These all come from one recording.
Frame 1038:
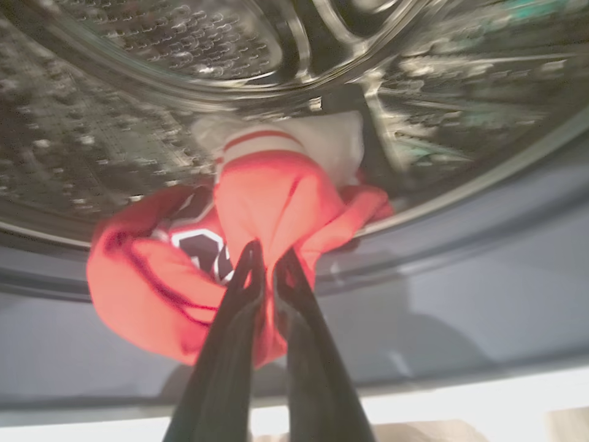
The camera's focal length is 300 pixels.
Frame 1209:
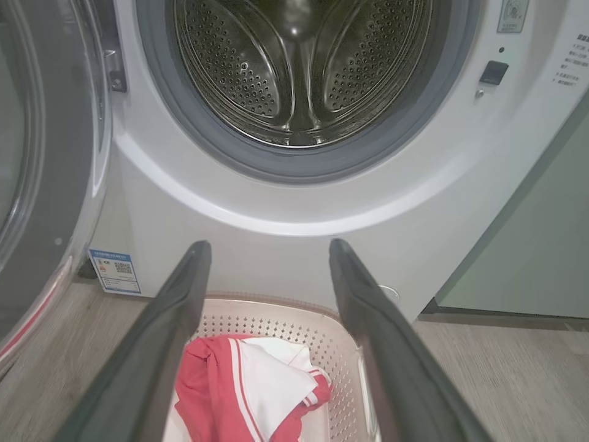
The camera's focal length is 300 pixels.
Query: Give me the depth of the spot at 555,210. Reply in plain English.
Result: 45.3 cm, roughly.
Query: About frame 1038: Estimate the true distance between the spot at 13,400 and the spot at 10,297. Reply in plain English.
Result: Roughly 5.5 cm in a straight line.
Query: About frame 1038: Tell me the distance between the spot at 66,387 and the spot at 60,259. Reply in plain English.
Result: Around 7.8 cm, point to point.
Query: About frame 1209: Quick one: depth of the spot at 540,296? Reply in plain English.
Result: The camera is 58.8 cm from the spot at 540,296.
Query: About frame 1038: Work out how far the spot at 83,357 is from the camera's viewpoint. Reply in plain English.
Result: It's about 15.1 cm away.
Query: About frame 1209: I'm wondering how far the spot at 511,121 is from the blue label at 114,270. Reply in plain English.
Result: Looks like 63.5 cm.
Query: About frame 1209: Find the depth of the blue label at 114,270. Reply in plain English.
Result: About 52.4 cm from the camera.
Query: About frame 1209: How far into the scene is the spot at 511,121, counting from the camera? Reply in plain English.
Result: The camera is 35.2 cm from the spot at 511,121.
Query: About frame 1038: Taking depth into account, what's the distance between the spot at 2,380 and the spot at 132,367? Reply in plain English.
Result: Estimated: 6.2 cm.
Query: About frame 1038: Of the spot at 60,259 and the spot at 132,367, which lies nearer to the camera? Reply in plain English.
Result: Should be the spot at 132,367.
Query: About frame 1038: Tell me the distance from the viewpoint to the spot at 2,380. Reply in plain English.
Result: It's about 13.2 cm away.
